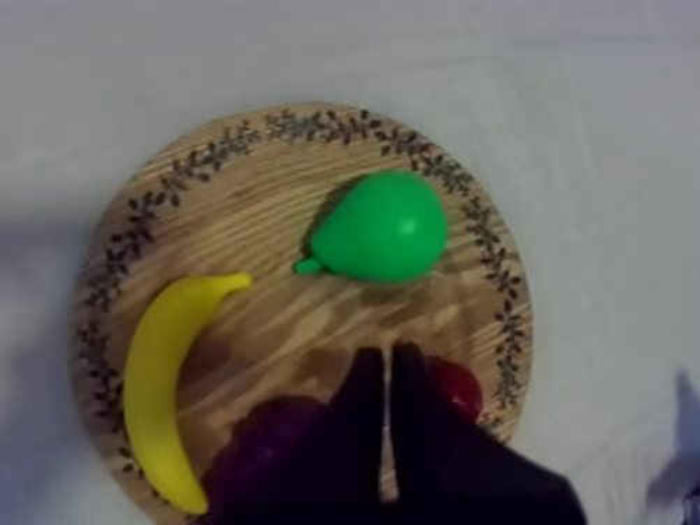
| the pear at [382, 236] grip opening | 78 millimetres |
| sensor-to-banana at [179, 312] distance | 303 millimetres |
